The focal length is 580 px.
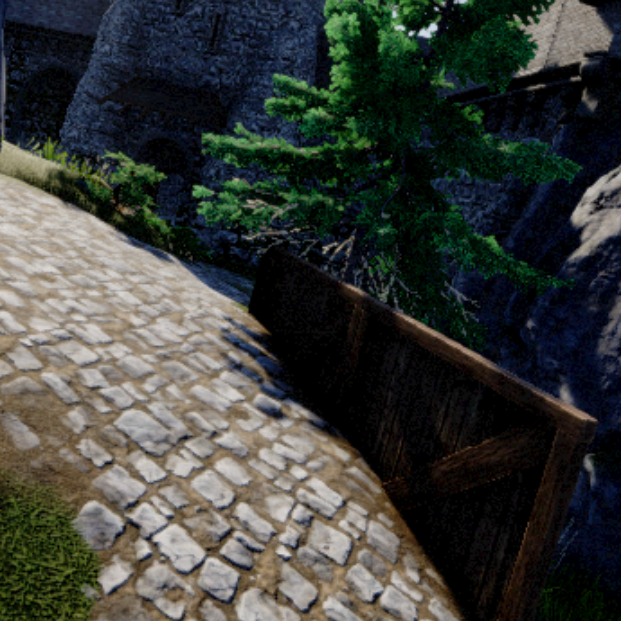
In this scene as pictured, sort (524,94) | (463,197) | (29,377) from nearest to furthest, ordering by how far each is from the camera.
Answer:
(29,377) < (524,94) < (463,197)

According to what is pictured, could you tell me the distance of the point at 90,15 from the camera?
28729 mm

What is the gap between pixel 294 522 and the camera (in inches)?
193

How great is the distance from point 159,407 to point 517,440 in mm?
3105

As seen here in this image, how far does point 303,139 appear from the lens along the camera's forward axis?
23.7 metres

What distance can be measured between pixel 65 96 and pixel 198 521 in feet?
118

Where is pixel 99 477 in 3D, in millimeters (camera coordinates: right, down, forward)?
(-1528, 1176, 4315)

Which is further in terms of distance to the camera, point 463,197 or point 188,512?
point 463,197

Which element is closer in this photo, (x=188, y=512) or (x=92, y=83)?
(x=188, y=512)

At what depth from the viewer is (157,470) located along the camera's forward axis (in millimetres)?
4703

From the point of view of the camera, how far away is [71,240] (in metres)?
8.56

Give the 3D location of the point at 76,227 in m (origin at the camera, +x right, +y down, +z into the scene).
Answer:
(-3.94, -1.43, 9.48)

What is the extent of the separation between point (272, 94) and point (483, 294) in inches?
546

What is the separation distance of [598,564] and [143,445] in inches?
250

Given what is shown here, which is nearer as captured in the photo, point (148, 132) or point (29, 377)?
point (29, 377)

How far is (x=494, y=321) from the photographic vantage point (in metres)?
12.0

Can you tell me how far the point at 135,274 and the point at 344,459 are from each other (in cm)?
424

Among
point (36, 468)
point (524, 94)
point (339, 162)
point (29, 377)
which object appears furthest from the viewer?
point (524, 94)

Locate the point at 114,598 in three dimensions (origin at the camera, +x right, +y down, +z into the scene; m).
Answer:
(-1.17, 1.68, 3.65)

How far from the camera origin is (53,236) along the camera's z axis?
8.33 meters

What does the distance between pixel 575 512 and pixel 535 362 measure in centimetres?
236

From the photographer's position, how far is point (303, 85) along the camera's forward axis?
8511 millimetres

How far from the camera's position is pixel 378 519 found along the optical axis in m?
5.46
